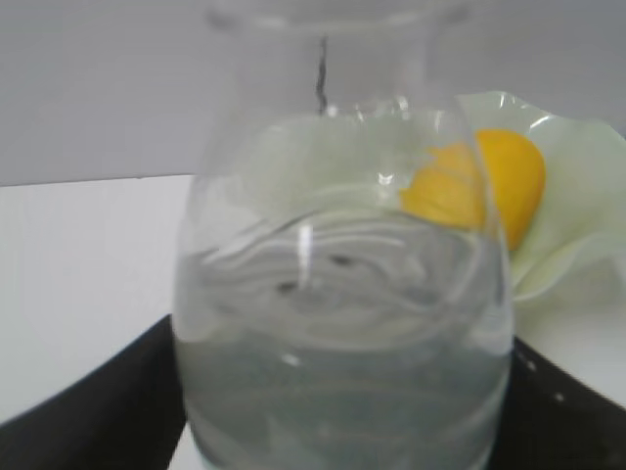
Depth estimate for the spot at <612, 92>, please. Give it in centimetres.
36.6 cm
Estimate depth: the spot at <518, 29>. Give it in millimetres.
326 mm
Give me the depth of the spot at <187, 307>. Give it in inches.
9.4 in
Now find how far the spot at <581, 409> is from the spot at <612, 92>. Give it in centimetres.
36.4 cm
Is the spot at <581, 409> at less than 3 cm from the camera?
Nope
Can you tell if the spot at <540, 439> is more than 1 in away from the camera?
Yep
